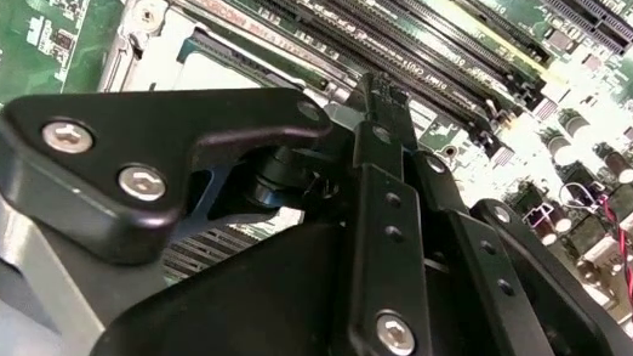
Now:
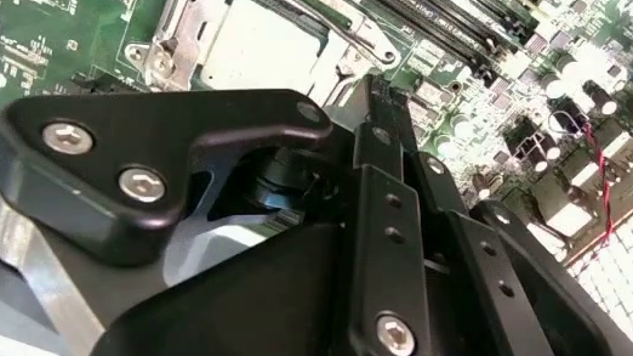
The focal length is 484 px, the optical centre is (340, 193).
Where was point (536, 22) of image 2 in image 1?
[543, 82]
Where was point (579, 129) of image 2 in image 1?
[593, 201]
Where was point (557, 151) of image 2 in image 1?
[567, 222]
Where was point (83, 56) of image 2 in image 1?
hidden
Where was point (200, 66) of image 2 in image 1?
hidden
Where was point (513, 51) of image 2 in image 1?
[517, 114]
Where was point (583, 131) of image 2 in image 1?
[599, 204]
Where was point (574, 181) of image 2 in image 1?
[586, 256]
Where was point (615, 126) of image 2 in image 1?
[631, 192]
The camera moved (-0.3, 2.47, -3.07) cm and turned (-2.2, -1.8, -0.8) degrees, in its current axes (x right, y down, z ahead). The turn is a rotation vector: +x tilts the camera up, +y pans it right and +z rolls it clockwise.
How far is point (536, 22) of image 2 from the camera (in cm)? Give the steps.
In image 1: (543, 82)
Lens distortion: small
Without the rotation = (543, 82) rotated by (2.2, 1.8, 0.8) degrees = (565, 64)
Parallax in y = 64 - 22 = 42 px
Pixels from centre = 64 - 193 = -129 px
Depth = (focal length * move down - pixels from centre * move ahead) / parallax = (484 * 2.47 - (-129) * (-3.07)) / 42 = (1195.48 - 396.03) / 42 = 799.45 / 42 = 19.0 cm
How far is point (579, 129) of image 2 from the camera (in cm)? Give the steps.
In image 1: (593, 201)
Lens distortion: small
Without the rotation = (593, 201) rotated by (2.2, 1.8, 0.8) degrees = (613, 186)
Parallax in y = 186 - 129 = 57 px
Pixels from centre = 186 - 193 = -7 px
Depth = (focal length * move down - pixels from centre * move ahead) / parallax = (484 * 2.47 - (-7) * (-3.07)) / 57 = (1195.48 - 21.49) / 57 = 1173.99 / 57 = 20.6 cm
